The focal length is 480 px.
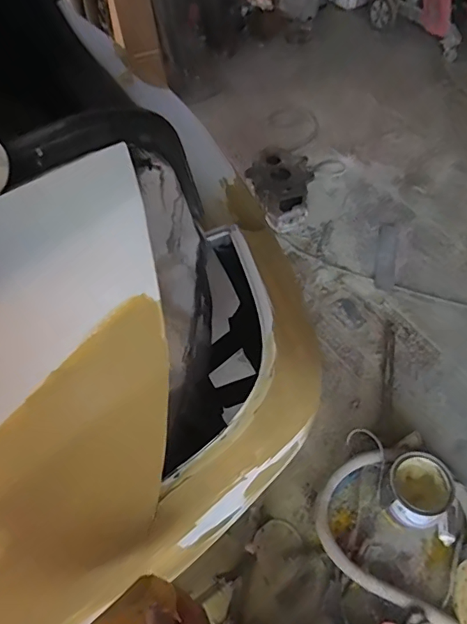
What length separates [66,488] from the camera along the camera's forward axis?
15.97 inches

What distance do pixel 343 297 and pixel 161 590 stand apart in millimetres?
1289

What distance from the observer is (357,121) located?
7.271 ft

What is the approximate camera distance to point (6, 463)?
36.2cm

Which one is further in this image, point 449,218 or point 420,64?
point 420,64

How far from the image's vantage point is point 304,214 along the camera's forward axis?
184.3 centimetres

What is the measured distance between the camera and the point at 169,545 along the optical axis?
639 millimetres

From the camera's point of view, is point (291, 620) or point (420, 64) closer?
point (291, 620)

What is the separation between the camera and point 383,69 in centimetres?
239.7

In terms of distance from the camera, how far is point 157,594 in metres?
0.516

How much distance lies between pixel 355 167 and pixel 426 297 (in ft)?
2.319

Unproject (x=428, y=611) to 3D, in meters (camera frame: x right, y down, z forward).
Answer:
(0.452, 0.694, 1.115)

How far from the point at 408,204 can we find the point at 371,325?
636 millimetres

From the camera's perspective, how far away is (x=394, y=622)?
1.090 m

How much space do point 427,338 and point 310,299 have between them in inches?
15.65

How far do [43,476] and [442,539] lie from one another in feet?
3.756

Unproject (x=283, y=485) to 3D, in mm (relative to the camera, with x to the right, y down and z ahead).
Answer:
(135, 469, 1302)

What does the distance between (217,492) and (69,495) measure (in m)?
0.250

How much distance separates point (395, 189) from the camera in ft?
6.467

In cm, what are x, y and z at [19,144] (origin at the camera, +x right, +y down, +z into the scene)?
(-18.6, -14.5, 41.8)

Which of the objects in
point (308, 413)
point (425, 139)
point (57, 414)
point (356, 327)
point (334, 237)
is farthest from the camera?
point (425, 139)

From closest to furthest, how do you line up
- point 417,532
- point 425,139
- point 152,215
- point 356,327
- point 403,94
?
point 152,215 → point 417,532 → point 356,327 → point 425,139 → point 403,94

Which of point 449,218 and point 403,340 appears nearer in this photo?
point 403,340
